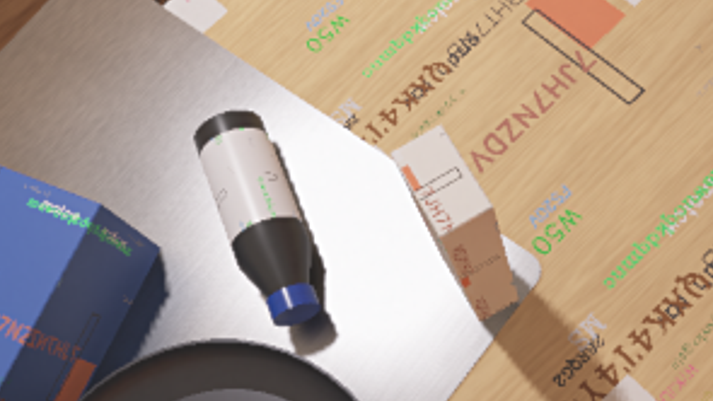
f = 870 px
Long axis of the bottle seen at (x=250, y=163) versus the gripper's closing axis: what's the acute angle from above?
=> 67 deg
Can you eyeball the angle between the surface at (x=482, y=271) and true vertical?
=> 0 deg
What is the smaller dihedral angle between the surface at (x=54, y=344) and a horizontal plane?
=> 90 deg
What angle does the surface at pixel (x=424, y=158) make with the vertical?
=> 90 deg
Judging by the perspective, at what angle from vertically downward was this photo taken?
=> 27 deg
